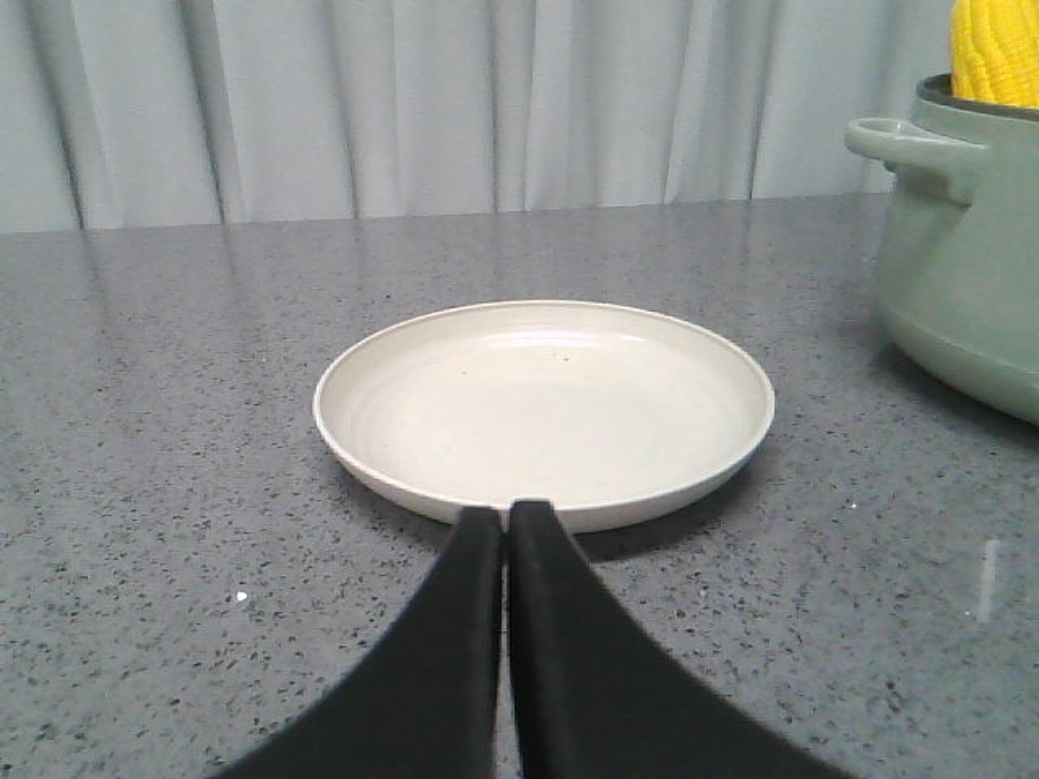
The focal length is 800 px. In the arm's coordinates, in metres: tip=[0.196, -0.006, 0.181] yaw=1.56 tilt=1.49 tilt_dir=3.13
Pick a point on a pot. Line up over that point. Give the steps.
Pot: pixel (958, 263)
Spot straight below the gripper: below the image
Gap right in the image ≈ 0.198 m
Gap up in the image ≈ 0.227 m
Image right, in the arm's axes = (cos(yaw), sin(yaw)) = (cos(1.56), sin(1.56)) = (0.011, 1.000)
Image up, in the arm's axes = (-sin(yaw), cos(yaw)) = (-1.000, 0.011)
Move = gap right · image right + gap up · image up = 0.198 · (0.011, 1.000) + 0.227 · (-1.000, 0.011) = (-0.225, 0.200) m
Target = tip + move = (0.196, -0.006) + (-0.225, 0.200) = (-0.029, 0.194) m
Length of the move = √((-0.225)² + 0.200²) = 0.301 m
Lined up already (within 0.02 m)? 0.301 ≥ 0.02, so no
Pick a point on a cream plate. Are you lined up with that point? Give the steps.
Cream plate: pixel (611, 413)
Spot straight below the gripper: below the image
Gap right in the image ≈ 0.052 m
Gap up in the image ≈ 0.227 m
Image right, in the arm's axes = (cos(yaw), sin(yaw)) = (cos(1.56), sin(1.56)) = (0.011, 1.000)
Image up, in the arm's axes = (-sin(yaw), cos(yaw)) = (-1.000, 0.011)
Move = gap right · image right + gap up · image up = 0.052 · (0.011, 1.000) + 0.227 · (-1.000, 0.011) = (-0.226, 0.054) m
Target = tip + move = (0.196, -0.006) + (-0.226, 0.054) = (-0.030, 0.048) m
Length of the move = √((-0.226)² + 0.054²) = 0.232 m
Lined up (within 0.02 m)? 0.232 ≥ 0.02, so no
